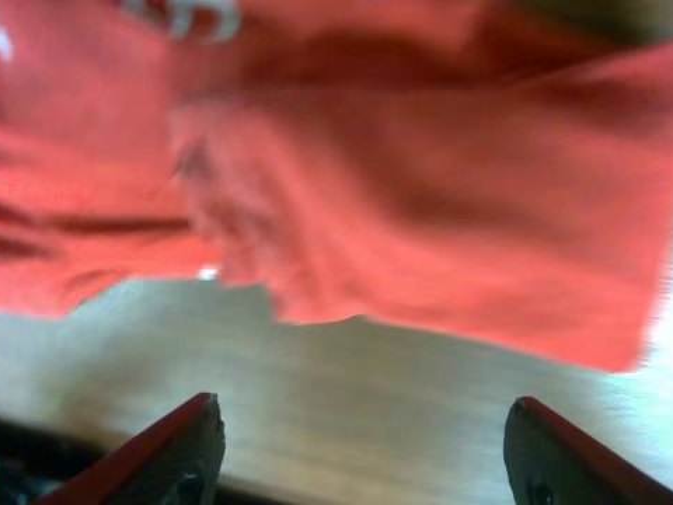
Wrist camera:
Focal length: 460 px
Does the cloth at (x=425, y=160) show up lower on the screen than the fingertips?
No.
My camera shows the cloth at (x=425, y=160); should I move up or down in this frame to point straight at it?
Up.
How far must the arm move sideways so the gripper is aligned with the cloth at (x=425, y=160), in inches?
0.9 inches to the right.
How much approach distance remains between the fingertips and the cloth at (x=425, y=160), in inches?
Approximately 4.0 inches.
